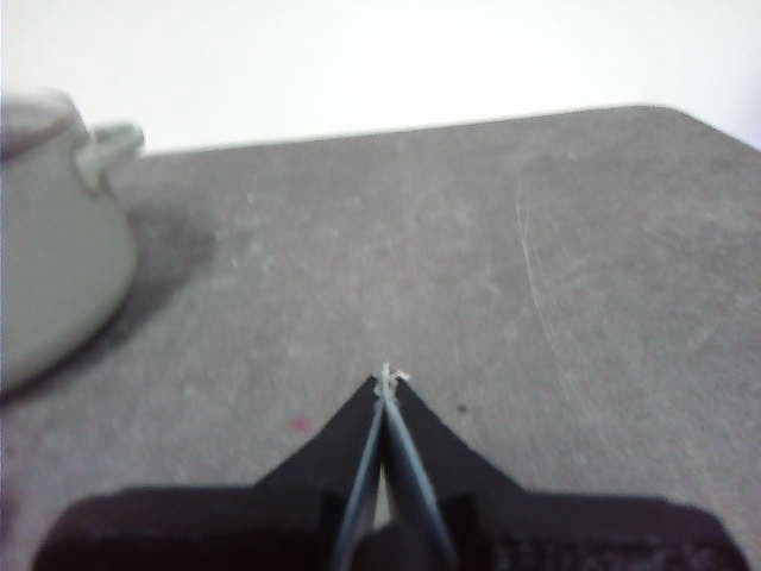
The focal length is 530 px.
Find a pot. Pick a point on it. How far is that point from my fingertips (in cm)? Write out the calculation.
Where the fingertips would meet: at (389, 387), depth ~ 13.4 cm
Pot: at (54, 238), depth ~ 31.5 cm
Forward = object depth - fingertip depth = 31.5 - 13.4 = 18.1 cm
Right of the fingertips ~ -19.6 cm
Down from the fingertips ~ -5.2 cm
Total distance = sqrt(forward**2 + right**2 + down**2) = sqrt(18.1**2 + (-19.6)**2 + (-5.2)**2) = 27.2 cm
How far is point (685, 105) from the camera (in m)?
0.727
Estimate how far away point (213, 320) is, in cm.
38.5
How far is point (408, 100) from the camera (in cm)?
70.7
